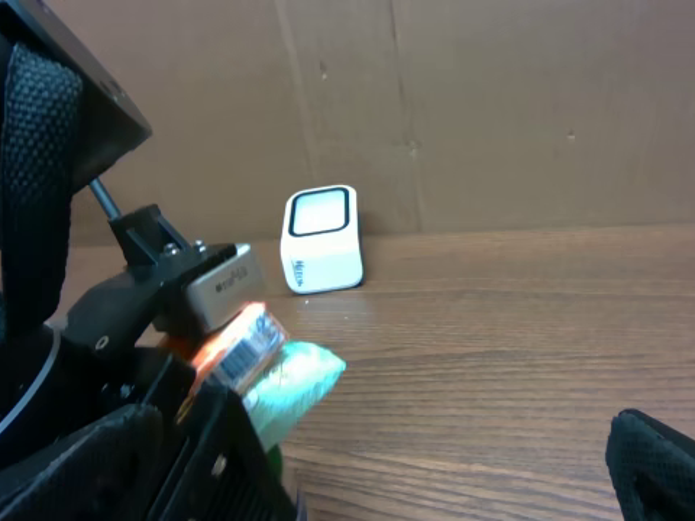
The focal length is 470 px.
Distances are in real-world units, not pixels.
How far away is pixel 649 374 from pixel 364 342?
23.6 centimetres

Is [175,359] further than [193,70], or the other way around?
[193,70]

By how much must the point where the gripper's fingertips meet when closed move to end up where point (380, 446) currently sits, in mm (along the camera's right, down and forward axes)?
(16, 95, 232)

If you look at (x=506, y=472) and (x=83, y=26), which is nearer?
(x=506, y=472)

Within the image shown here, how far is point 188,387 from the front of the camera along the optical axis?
0.16m

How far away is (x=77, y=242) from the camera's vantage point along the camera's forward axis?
920 millimetres

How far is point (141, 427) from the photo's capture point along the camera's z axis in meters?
0.09

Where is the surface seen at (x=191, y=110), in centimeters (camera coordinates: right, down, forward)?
(-22.4, -21.7, 69.7)

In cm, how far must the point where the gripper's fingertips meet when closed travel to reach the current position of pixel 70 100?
10.0

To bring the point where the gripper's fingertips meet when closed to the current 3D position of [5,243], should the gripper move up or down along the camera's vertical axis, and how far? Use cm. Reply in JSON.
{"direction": "up", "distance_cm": 3.8}

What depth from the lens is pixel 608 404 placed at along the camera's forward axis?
31.4 centimetres

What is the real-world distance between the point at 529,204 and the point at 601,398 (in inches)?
12.49

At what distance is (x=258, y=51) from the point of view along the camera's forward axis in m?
0.62

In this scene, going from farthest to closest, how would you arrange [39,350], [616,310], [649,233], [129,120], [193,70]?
[193,70]
[649,233]
[616,310]
[39,350]
[129,120]

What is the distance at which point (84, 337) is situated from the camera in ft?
0.57

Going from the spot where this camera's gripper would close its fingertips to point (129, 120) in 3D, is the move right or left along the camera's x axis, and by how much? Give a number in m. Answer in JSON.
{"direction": "left", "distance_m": 0.063}

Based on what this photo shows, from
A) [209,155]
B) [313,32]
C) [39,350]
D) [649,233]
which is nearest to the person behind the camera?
[39,350]

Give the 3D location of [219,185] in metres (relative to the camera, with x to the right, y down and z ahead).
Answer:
(-0.196, -0.115, 0.742)

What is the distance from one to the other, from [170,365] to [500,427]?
242 mm

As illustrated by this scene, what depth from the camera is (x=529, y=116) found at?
1.754ft

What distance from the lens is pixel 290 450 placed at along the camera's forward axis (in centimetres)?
34.0

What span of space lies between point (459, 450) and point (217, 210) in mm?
576

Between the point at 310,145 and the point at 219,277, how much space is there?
47.6cm

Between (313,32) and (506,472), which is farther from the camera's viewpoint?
(313,32)

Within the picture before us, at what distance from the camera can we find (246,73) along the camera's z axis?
0.64 metres

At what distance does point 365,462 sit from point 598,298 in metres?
0.27

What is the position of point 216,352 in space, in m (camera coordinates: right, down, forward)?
(-0.053, 0.038, 0.199)
